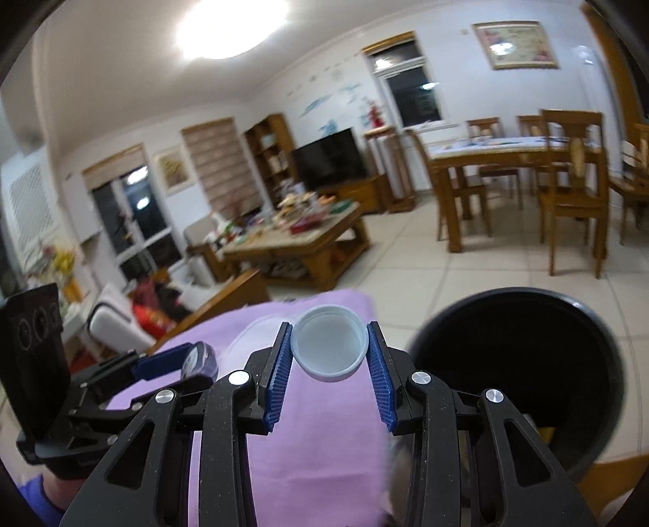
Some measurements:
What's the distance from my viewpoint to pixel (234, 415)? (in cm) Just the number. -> 6.6
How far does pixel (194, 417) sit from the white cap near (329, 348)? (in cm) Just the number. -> 6.7
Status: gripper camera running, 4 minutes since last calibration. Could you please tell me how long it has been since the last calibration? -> It has been 4 minutes since the last calibration.
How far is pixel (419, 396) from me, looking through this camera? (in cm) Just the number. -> 7.8
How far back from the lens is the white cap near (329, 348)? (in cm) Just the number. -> 11.3
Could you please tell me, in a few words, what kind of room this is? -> A living and dining area
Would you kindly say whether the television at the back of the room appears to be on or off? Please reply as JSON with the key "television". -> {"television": "off"}
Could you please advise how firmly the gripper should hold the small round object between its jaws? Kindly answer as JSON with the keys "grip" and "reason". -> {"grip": "gentle but steady", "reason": "it looks light and thin, so squeezing hard could bend it or make it slip out"}
